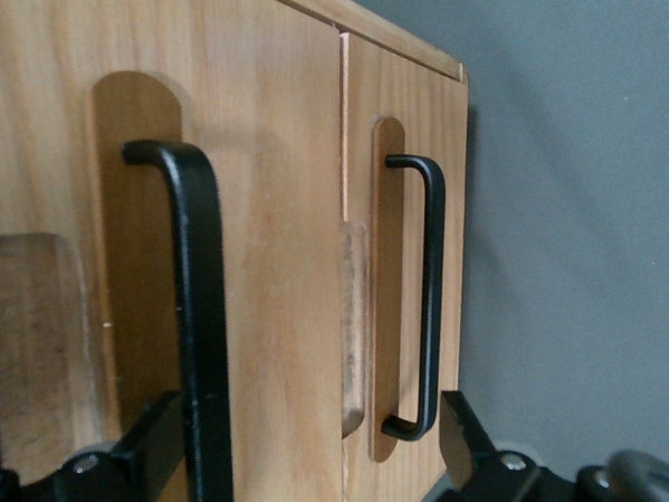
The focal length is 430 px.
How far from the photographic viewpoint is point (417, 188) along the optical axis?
0.268 meters

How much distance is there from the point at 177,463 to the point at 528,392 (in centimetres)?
29.3

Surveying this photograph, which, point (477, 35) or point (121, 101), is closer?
point (121, 101)

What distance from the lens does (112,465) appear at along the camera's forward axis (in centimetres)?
9.8

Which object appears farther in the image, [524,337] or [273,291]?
[524,337]

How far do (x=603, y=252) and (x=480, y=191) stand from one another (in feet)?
0.320

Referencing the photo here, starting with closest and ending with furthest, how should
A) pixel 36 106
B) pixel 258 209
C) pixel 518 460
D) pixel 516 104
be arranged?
pixel 518 460 → pixel 36 106 → pixel 258 209 → pixel 516 104

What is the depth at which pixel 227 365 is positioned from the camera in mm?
126

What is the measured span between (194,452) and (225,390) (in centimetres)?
1.8

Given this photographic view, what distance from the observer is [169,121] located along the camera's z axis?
143mm

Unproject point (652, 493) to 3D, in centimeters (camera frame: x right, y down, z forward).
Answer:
(6.3, 4.8, 8.5)

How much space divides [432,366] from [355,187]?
111 mm

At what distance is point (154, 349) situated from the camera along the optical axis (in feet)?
0.460

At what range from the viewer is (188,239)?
0.114 m

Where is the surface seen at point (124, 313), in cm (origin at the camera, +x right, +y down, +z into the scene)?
(-6.5, 1.9, 13.3)

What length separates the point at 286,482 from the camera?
7.77 inches

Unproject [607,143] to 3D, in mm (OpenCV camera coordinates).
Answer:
(184, -73, 288)

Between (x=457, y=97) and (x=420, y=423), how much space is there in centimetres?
22.7

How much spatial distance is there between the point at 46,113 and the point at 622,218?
322 millimetres

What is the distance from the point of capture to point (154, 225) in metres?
0.139

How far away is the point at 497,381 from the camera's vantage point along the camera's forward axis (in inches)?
13.88

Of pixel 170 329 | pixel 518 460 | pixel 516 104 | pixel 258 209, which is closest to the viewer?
pixel 518 460

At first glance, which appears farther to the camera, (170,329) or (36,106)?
(170,329)
